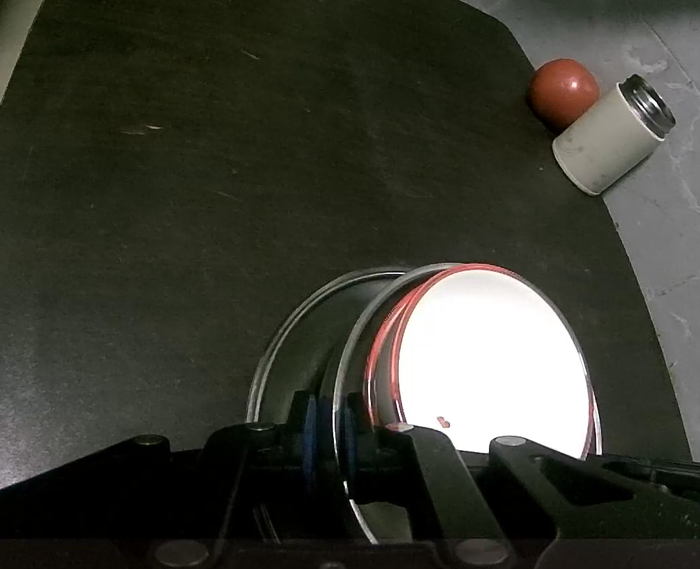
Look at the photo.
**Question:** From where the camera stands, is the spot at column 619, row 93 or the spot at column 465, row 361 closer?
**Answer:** spot at column 465, row 361

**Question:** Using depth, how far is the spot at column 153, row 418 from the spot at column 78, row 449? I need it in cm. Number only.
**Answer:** 3.2

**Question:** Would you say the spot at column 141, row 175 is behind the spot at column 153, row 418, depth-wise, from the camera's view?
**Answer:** Yes

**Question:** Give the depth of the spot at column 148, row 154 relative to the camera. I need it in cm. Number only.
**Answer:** 23.0

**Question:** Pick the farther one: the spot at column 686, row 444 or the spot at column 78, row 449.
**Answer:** spot at column 686, row 444

